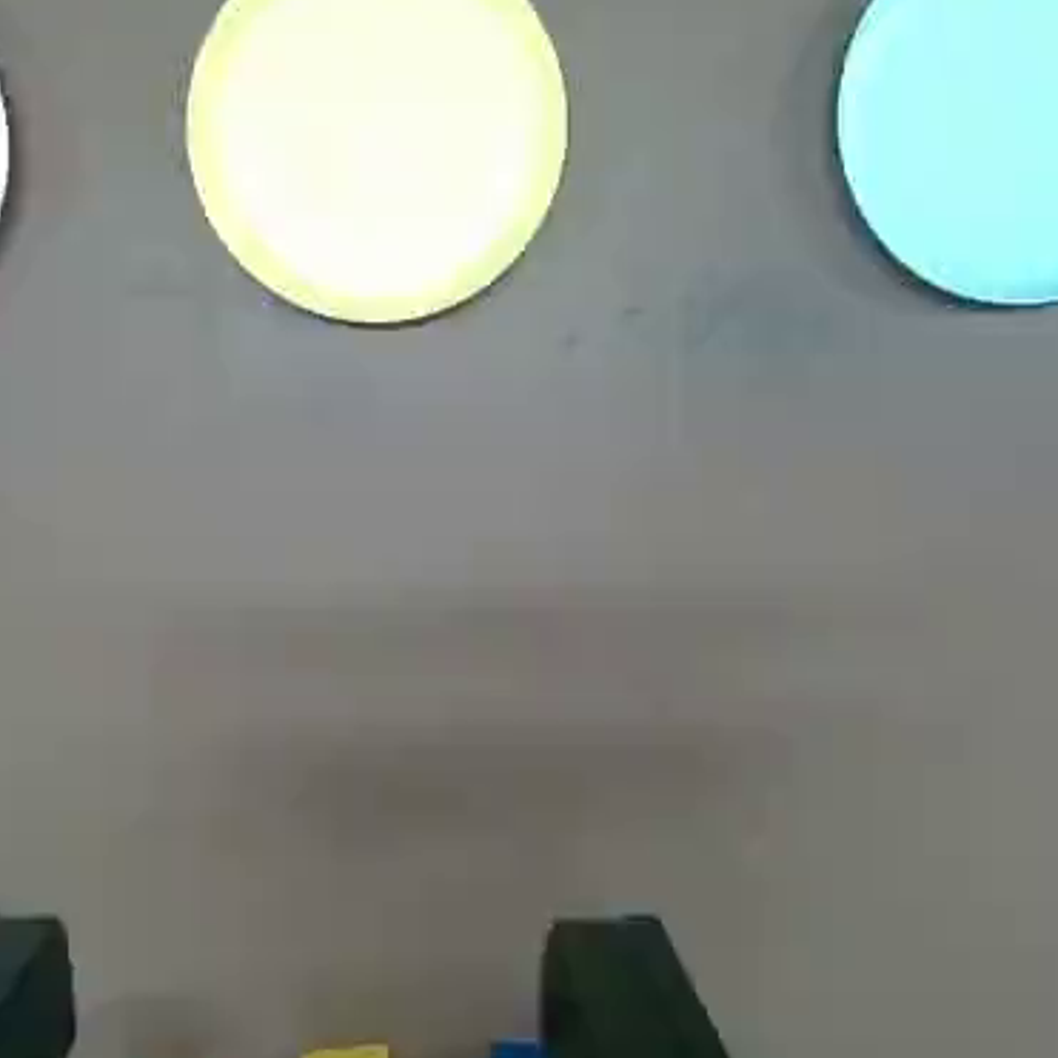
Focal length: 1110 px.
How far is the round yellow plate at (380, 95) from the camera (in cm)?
54.5
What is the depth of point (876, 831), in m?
0.60
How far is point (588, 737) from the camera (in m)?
0.60
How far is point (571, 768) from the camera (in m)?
0.60
